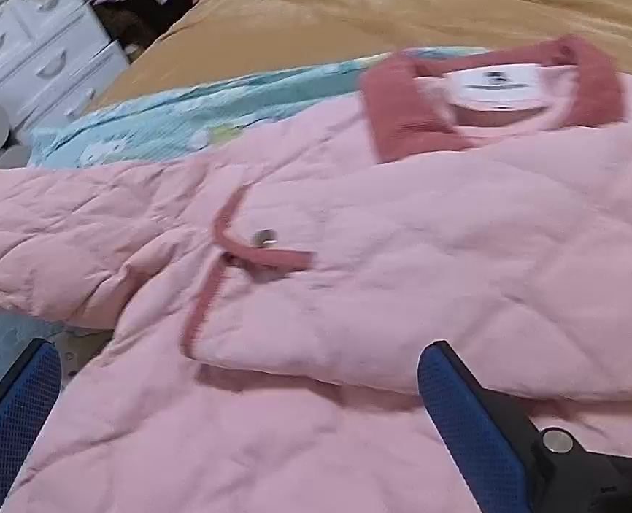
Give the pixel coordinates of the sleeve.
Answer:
[39, 239]

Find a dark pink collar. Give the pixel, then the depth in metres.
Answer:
(403,111), 0.352 metres

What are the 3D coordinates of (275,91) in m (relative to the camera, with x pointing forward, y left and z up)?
(0.493, 0.043, 0.190)

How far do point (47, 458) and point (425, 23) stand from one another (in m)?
0.613

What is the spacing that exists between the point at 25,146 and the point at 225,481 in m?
1.408

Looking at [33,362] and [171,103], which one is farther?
[171,103]

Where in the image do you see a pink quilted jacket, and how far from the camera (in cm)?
(426, 298), 22.1 cm

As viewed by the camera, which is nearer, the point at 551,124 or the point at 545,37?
the point at 551,124

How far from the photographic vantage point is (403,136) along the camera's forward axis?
34.3cm

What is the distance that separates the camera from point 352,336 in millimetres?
227

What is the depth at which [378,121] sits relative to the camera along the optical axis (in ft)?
1.177

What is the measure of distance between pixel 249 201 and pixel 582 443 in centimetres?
25.9

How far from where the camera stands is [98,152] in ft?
1.895

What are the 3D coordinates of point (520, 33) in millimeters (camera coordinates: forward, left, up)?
(438, -251, 248)

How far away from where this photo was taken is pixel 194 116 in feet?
1.766

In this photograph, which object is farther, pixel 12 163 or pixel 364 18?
pixel 12 163

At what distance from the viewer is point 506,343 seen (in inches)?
8.02

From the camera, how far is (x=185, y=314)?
30.8 centimetres

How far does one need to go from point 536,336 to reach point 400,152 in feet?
0.617

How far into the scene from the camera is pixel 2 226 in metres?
0.286
